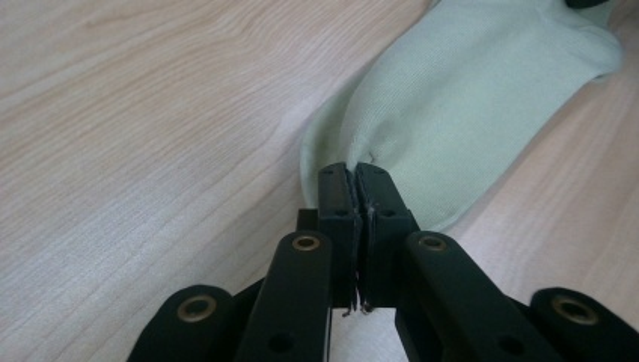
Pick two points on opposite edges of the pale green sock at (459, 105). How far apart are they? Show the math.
True size ≈ 7.4 cm
Opposite edges: (398, 41), (511, 160)
Size in pixels = √((511 − 398)² + (160 − 41)²) = 164 px
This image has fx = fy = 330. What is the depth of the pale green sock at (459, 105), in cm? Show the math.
Distance = focal length × true size ÷ size in pixels = 330 × 7.4 ÷ 164 = 14.9 cm
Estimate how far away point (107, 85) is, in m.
0.145
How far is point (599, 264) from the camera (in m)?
0.143
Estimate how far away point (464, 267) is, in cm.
6.4
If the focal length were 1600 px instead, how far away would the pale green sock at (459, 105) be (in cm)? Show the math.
Distance = focal length × true size ÷ size in pixels = 1600 × 7.4 ÷ 164 = 72.2 cm
